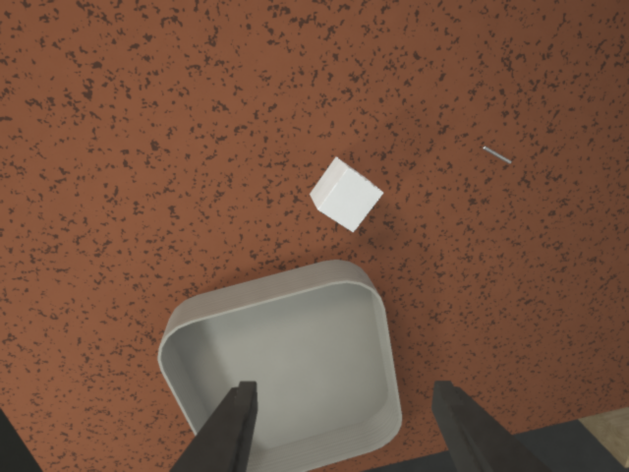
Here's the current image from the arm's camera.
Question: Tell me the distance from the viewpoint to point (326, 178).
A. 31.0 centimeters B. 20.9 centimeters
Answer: A

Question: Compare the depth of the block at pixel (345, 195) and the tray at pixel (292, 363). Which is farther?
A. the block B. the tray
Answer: B

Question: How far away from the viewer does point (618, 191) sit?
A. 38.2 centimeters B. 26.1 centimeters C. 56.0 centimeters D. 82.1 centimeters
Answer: A

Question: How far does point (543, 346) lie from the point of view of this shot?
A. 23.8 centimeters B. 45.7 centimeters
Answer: B

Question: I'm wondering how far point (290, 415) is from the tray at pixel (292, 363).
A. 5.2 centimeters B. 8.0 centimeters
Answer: B

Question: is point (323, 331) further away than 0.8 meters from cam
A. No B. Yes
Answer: A

